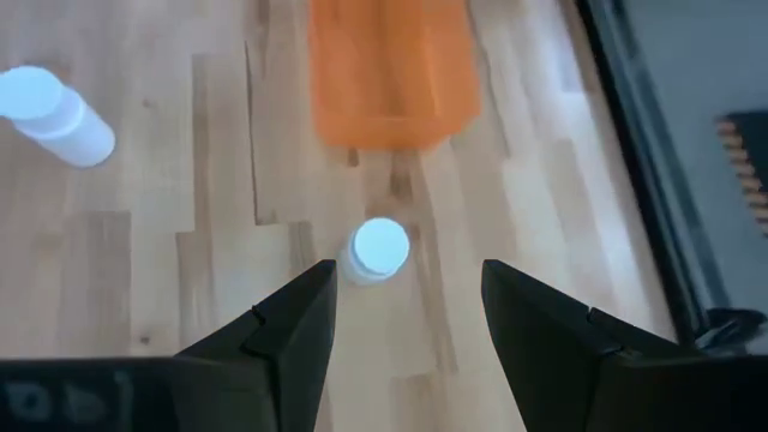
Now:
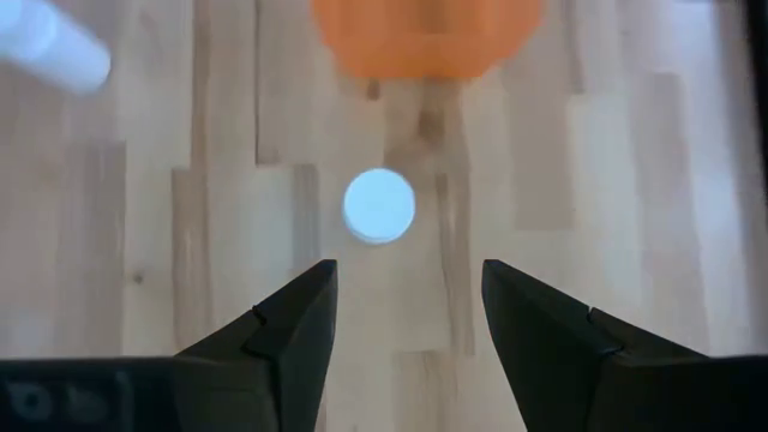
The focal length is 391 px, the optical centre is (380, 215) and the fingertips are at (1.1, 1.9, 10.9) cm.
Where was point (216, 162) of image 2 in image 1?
[219, 224]
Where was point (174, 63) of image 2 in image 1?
[176, 139]
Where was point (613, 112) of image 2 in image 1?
[534, 172]
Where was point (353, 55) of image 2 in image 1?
[341, 132]
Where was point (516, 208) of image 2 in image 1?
[475, 250]
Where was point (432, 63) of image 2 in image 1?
[399, 138]
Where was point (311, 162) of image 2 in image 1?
[306, 219]
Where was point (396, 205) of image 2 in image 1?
[390, 242]
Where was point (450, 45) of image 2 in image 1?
[412, 124]
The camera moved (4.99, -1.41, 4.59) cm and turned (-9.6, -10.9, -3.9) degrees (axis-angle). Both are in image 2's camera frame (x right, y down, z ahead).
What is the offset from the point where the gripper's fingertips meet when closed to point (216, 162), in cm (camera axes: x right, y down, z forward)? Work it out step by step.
In image 1: (219, 224)
Lens distortion: small
With the camera's turn undone = (219, 224) rotated by (9.6, 10.9, 3.9) degrees = (301, 151)
Shift in x = 301 - 216 = 85 px
Pixels from centre = 301 - 380 = -79 px
Depth = (focal length * move right - pixels from centre * move ahead) / shift = (391 * 4.99 - (-79) * 4.59) / 85 = (1951.09 - (-362.61)) / 85 = 2313.7 / 85 = 27.2 cm
Right of the camera = (x - centre x) * depth / focal length = (216 - 380) * 27.2 / 391 = -11.4 cm
Down from the camera = (y - centre y) * depth / focal length = (162 - 215) * 27.2 / 391 = -3.7 cm
From the fingertips = (right, down, depth) - fingertips = (-11.4, -3.7, 27.2) - (1.1, 1.9, 10.9) = (-12.5, -5.6, 16.3) cm
If I closed now, would that point be between the fingertips? no
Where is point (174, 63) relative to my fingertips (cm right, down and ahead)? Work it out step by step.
In image 1: (176, 139)
Lens distortion: small
With the camera's turn undone = (176, 139) rotated by (9.6, 10.9, 3.9) degrees = (263, 65)
Shift in x = 263 - 174 = 89 px
Pixels from centre = 263 - 380 = -117 px
Depth = (focal length * move right - pixels from centre * move ahead) / shift = (391 * 4.99 - (-117) * 4.59) / 89 = (1951.09 - (-537.03)) / 89 = 2488.12 / 89 = 28.0 cm
Right of the camera: about -14.9 cm
Down from the camera: about -11.0 cm
From the fingertips = (right, down, depth) - fingertips = (-14.9, -11.0, 28.0) - (1.1, 1.9, 10.9) = (-16.0, -12.9, 17.1) cm
If I closed now, would that point be between the fingertips? no
